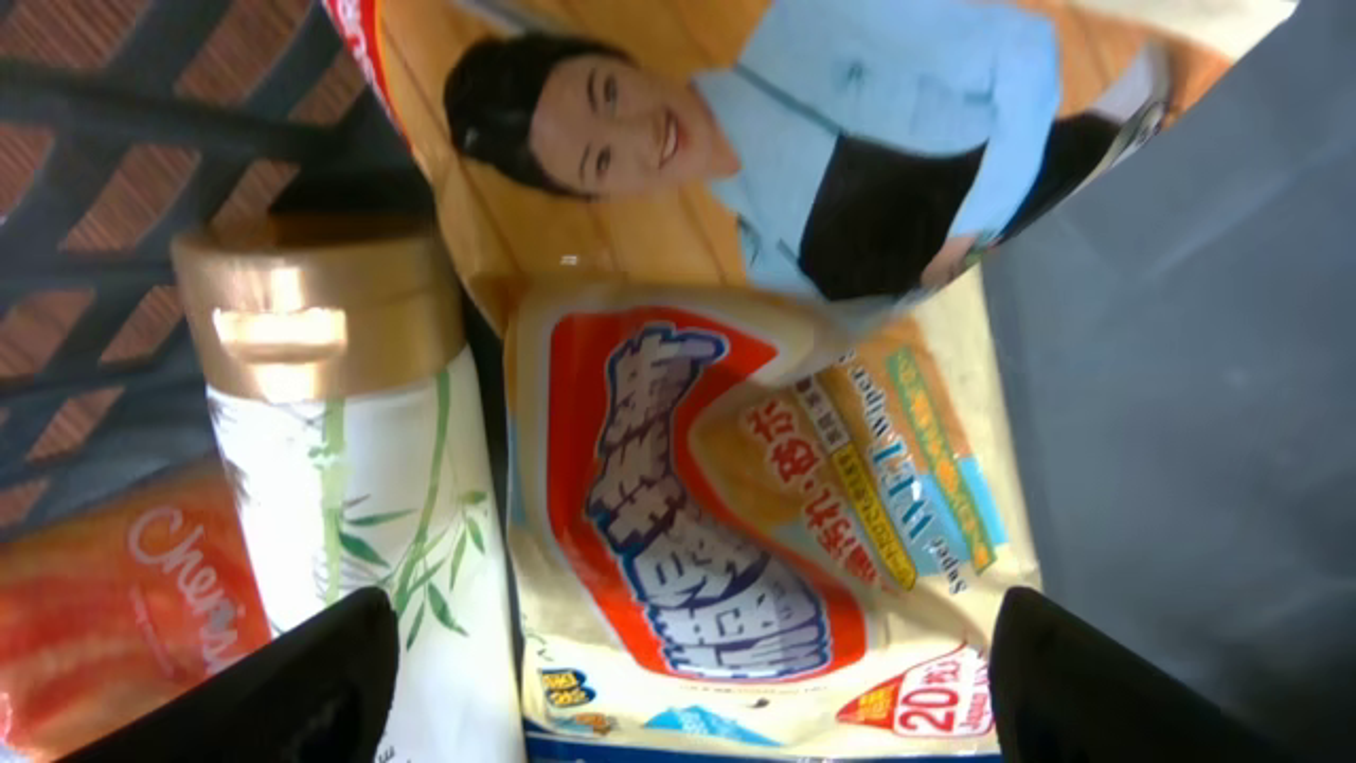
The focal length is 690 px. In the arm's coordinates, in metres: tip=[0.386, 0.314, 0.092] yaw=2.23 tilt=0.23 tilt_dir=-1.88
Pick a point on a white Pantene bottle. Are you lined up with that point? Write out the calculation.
White Pantene bottle: at (318, 295)
Spot straight below the gripper: (696, 534)
Error right in the image ≈ -0.066 m
Error up in the image ≈ 0.040 m
Image right, in the arm's axes = (cos(yaw), sin(yaw)) = (cos(2.23), sin(2.23)) = (-0.612, 0.790)
Image up, in the arm's axes = (-sin(yaw), cos(yaw)) = (-0.790, -0.612)
Move = error right * image right + error up * image up = -0.066 * (-0.612, 0.790) + 0.040 * (-0.790, -0.612) = (0.009, -0.077) m
Target = tip + move = (0.386, 0.314) + (0.009, -0.077) = (0.395, 0.237) m
Distance to move = sqrt(0.009^2 + (-0.077)^2) = 0.078 m
Lined up (within 0.02 m)? 0.078 >= 0.02, so no
